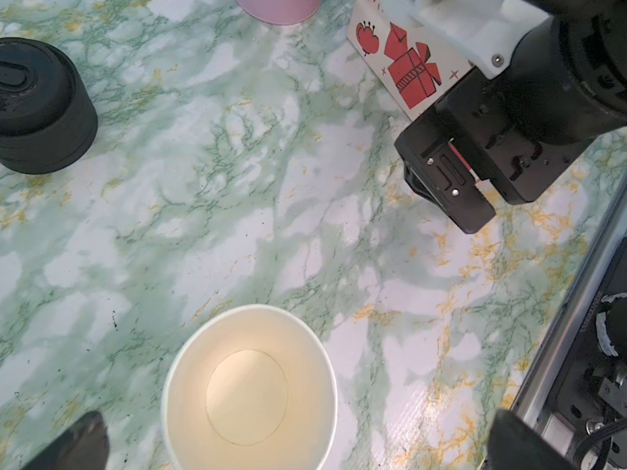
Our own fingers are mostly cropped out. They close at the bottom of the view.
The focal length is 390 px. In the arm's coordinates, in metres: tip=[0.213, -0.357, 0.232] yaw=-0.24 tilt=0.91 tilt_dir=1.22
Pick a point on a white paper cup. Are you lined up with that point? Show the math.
White paper cup: at (250, 387)
Where the gripper would land if lowered vertically: (249, 412)
Error right in the picture ≈ 0.000 m
Error up in the picture ≈ 0.016 m
Picture right, in the arm's axes = (cos(yaw), sin(yaw)) = (cos(-0.24), sin(-0.24)) = (0.971, -0.238)
Picture up, in the arm's axes = (-sin(yaw), cos(yaw)) = (0.238, 0.971)
Move = error right × picture right + error up × picture up = 0.000 × (0.971, -0.238) + 0.016 × (0.238, 0.971) = (0.004, 0.016) m
Target = tip + move = (0.213, -0.357) + (0.004, 0.016) = (0.217, -0.341) m
Length of the move = √(0.004² + 0.016²) = 0.016 m
Lined up (within 0.02 m)? 0.016 < 0.02, so yes
